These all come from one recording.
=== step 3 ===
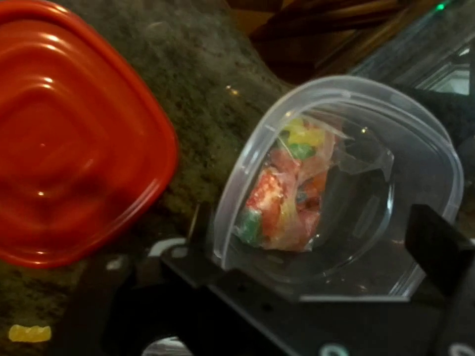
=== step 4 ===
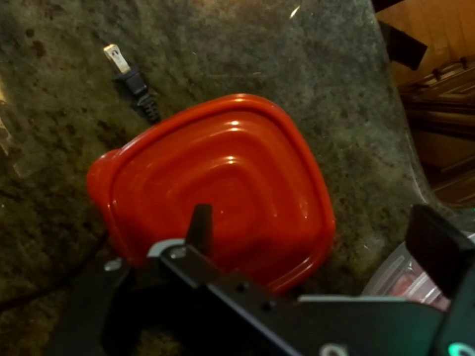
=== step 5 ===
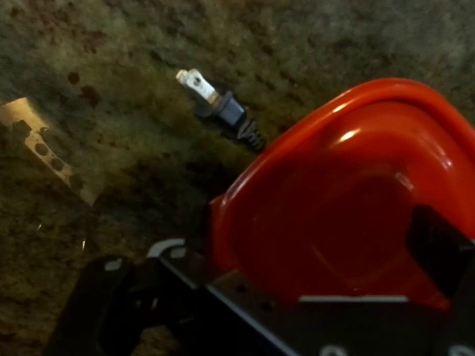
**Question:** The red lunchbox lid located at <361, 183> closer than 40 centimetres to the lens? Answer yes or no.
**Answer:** Yes

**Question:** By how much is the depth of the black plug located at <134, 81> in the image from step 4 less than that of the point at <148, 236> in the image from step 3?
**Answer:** 5.6 centimetres

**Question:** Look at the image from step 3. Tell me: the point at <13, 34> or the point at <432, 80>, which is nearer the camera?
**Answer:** The point at <13, 34>

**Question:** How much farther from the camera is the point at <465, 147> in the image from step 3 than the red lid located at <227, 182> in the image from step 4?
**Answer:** 7.5 centimetres

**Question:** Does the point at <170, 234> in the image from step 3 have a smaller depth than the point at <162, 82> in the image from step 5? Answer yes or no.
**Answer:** No

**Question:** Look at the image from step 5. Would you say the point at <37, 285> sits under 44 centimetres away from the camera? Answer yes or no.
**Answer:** Yes

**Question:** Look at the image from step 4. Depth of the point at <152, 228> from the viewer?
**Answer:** 26.6 centimetres

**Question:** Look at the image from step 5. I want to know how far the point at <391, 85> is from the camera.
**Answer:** 17.7 centimetres

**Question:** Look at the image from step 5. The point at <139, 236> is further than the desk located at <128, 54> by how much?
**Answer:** 3.8 centimetres

